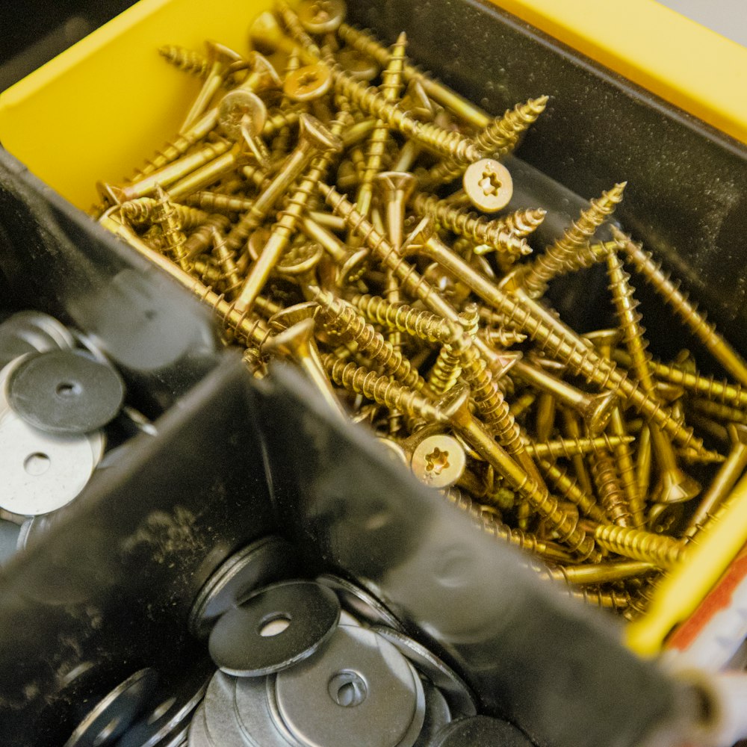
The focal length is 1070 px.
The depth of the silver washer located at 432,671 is 174 millimetres.
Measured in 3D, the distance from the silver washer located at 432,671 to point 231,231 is 95 millimetres.
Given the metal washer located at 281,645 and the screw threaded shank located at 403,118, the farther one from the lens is the screw threaded shank.
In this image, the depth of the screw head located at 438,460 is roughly 179 millimetres.
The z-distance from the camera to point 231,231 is 215 millimetres.
